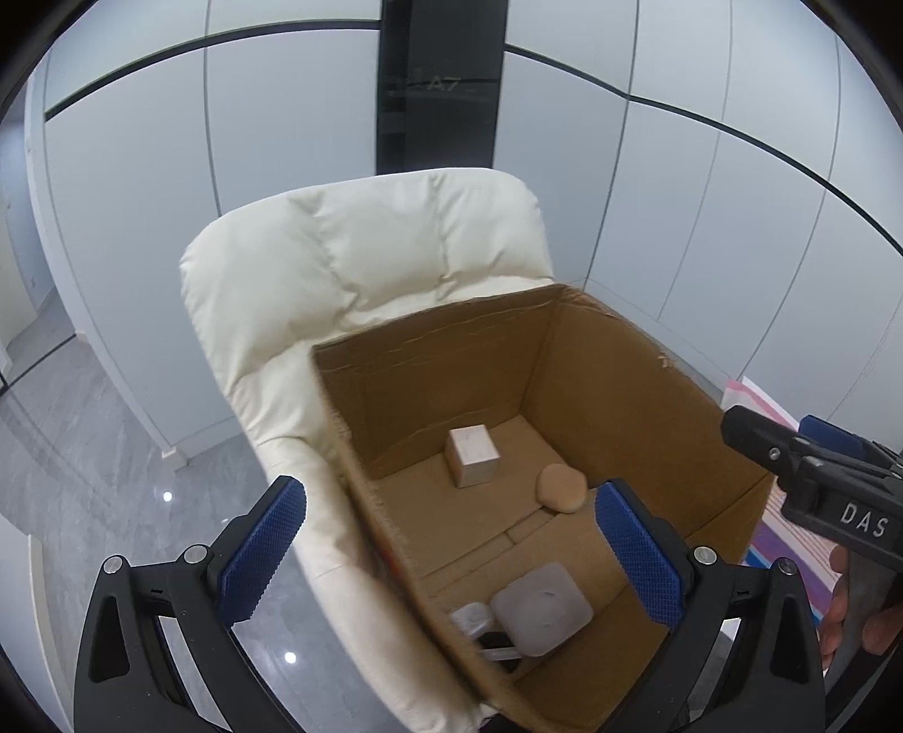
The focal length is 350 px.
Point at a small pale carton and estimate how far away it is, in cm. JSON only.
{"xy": [473, 455], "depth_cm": 37.8}
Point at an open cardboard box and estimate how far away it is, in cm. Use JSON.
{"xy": [610, 372], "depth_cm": 33.9}
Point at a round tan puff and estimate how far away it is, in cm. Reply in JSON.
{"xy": [560, 488], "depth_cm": 38.9}
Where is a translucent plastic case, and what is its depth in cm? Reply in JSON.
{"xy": [542, 608], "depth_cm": 28.8}
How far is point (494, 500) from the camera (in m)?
0.396
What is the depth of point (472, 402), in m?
0.418
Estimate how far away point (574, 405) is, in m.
0.401
